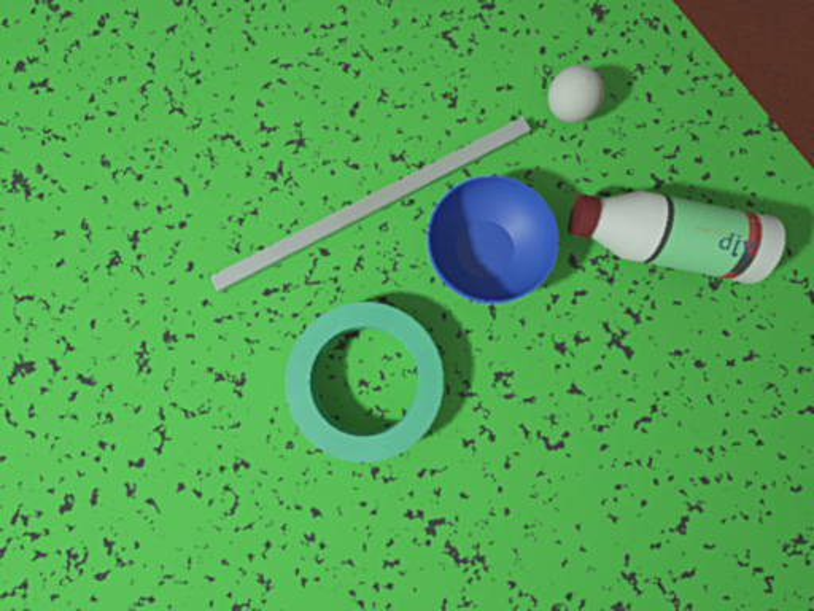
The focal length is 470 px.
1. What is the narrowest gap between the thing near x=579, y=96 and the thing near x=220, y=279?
Roughly 2 centimetres.
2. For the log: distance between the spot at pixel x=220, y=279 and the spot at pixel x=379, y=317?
Roughly 12 centimetres.
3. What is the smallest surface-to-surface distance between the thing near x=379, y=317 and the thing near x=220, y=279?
Roughly 6 centimetres.
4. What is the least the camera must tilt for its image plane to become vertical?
Roughly 83 degrees.
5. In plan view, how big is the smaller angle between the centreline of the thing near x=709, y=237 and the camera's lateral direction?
Roughly 12 degrees.
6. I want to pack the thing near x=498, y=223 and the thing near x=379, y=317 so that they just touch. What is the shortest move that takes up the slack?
Roughly 3 centimetres.
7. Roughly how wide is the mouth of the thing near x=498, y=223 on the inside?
Roughly 9 centimetres.
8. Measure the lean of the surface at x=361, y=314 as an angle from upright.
Roughly 90 degrees.
